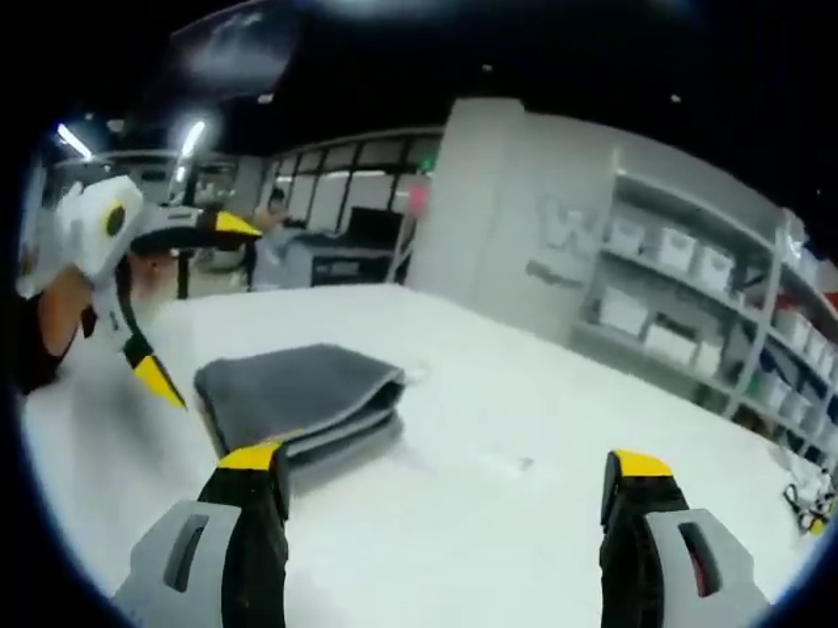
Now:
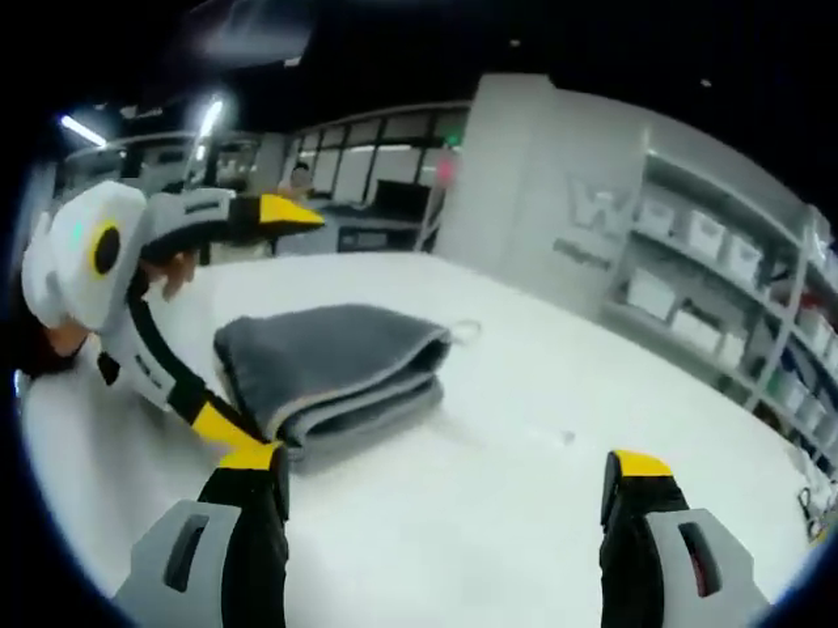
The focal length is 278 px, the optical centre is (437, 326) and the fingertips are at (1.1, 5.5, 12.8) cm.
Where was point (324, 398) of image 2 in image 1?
[291, 436]
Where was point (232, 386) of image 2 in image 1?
[212, 425]
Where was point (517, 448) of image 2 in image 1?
[476, 475]
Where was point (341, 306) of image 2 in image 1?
[309, 348]
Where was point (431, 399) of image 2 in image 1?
[391, 433]
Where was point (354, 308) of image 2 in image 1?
[320, 349]
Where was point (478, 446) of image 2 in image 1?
[440, 474]
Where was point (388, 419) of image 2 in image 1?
[352, 452]
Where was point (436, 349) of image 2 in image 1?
[392, 390]
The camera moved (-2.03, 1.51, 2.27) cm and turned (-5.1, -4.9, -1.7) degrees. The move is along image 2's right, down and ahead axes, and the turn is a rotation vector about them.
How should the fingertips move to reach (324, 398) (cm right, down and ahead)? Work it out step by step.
In image 1: (291, 436)
Lens distortion: too large to triangulate
Estimated depth ≈ 16.2 cm
Right of the camera ≈ -7.2 cm
Down from the camera ≈ 4.6 cm
Offset = (right, down, depth) − fingertips = (-7.2, 4.6, 16.2) − (1.1, 5.5, 12.8) = (-8.3, -0.9, 3.4) cm
Between the fingers? no
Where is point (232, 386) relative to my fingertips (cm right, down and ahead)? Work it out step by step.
In image 1: (212, 425)
Lens distortion: too large to triangulate
Estimated depth ≈ 18.5 cm
Right of the camera ≈ -17.4 cm
Down from the camera ≈ 5.1 cm
Offset = (right, down, depth) − fingertips = (-17.4, 5.1, 18.5) − (1.1, 5.5, 12.8) = (-18.5, -0.4, 5.7) cm
Between the fingers? no
